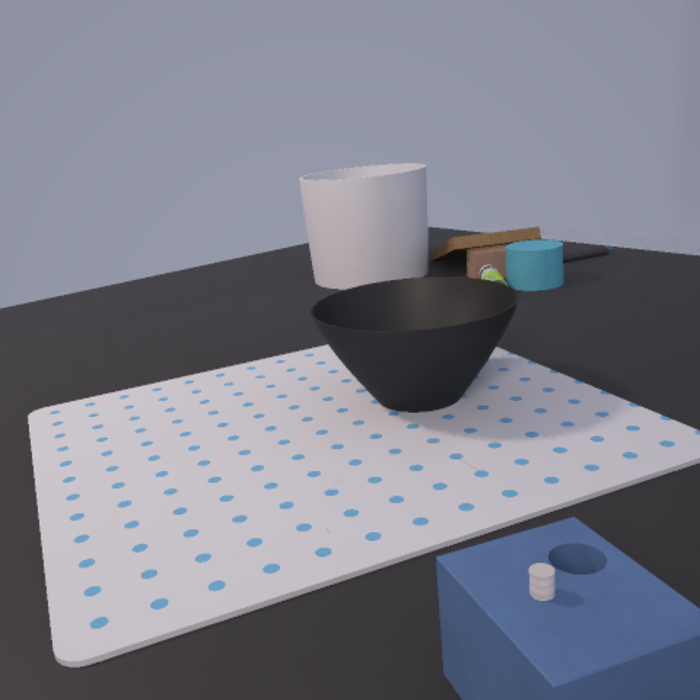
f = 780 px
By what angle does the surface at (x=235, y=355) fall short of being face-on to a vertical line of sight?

about 1°

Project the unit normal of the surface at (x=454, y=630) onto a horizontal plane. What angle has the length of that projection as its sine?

about 90°

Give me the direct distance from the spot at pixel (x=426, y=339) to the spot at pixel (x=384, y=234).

about 15.3 inches

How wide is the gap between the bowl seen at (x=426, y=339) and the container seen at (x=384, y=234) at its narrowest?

about 10.2 inches

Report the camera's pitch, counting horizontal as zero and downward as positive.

about 18°

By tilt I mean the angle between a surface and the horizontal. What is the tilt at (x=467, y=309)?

about 62°

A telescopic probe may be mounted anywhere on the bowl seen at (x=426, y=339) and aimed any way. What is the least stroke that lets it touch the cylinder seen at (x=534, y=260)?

about 8.8 inches

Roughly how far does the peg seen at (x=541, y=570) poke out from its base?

about 0.3 inches

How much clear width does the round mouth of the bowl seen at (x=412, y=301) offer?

about 5.0 inches

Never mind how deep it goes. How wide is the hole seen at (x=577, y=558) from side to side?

about 0.7 inches

